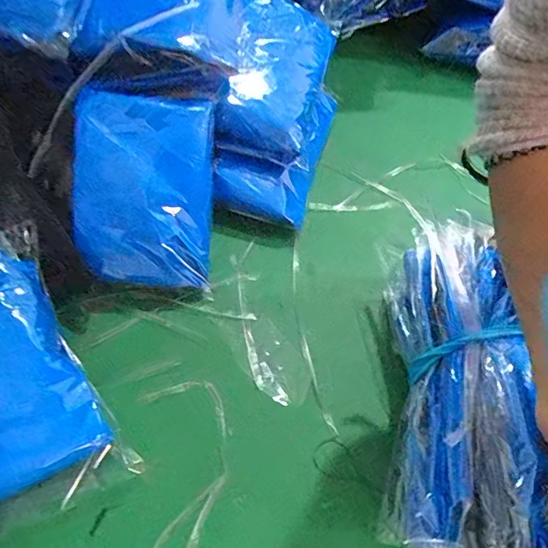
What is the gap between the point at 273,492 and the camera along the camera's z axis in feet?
1.622

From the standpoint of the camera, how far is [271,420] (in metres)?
0.532

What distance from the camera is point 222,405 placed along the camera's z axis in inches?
21.00

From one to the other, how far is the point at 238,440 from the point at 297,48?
20.59 inches

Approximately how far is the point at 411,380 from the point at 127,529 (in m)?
0.320

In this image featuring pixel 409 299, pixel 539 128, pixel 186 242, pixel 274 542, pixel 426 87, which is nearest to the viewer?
pixel 539 128

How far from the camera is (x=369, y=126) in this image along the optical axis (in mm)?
864

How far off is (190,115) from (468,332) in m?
0.393

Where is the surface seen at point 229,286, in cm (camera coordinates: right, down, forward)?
(-5.8, 1.6, 61.9)

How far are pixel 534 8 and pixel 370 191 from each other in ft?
1.451

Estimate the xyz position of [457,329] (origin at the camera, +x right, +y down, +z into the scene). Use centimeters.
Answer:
(17.2, 5.2, 44.6)

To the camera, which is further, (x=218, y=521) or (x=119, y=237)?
(x=119, y=237)

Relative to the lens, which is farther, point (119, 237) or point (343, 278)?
point (343, 278)

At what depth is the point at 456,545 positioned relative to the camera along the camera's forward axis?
1.210ft

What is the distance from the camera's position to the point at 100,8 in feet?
1.708

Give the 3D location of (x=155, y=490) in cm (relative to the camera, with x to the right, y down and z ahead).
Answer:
(-11.9, 21.8, 48.0)

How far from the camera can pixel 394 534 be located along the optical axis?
426 mm

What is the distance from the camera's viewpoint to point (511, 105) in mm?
287

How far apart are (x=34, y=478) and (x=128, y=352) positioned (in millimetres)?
160

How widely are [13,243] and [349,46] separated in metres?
0.656

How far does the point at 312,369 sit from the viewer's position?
56.2 cm

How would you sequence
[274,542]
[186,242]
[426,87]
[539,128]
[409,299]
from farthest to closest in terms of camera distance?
[426,87] → [186,242] → [409,299] → [274,542] → [539,128]

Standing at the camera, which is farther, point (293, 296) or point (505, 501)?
point (293, 296)
